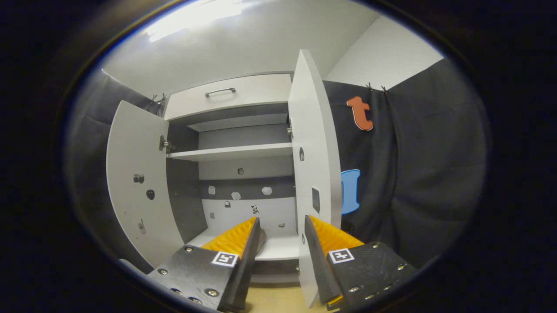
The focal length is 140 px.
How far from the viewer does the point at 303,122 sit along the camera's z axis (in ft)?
0.768

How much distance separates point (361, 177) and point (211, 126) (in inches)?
33.81

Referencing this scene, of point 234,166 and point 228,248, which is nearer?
point 228,248

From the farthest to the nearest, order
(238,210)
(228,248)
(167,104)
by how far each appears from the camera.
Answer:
(238,210)
(167,104)
(228,248)

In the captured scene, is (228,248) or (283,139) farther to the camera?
(283,139)

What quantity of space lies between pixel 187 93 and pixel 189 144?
0.912 ft

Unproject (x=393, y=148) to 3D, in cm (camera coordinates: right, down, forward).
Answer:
(72.9, -8.0, 67.0)

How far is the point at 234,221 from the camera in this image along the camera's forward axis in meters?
0.638

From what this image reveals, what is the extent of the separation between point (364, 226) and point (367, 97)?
39.06 inches

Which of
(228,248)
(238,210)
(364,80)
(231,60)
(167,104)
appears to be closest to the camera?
(228,248)

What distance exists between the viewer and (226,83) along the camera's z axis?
419 millimetres

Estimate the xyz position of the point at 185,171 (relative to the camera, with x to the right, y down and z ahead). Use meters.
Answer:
(-0.433, 0.063, 0.533)

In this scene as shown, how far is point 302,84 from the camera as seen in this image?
20.2 cm

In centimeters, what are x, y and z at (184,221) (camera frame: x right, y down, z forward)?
(-41.2, 30.5, 44.6)

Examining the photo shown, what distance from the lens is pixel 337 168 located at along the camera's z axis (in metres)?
0.137

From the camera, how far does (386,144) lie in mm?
679

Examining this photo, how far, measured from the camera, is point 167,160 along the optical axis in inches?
16.25

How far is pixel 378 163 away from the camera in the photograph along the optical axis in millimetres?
685

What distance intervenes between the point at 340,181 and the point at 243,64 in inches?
70.14

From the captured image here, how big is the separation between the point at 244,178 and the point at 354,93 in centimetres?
94.1

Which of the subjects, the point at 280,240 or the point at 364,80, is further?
the point at 364,80

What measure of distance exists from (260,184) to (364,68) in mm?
1487

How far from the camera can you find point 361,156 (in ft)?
2.295
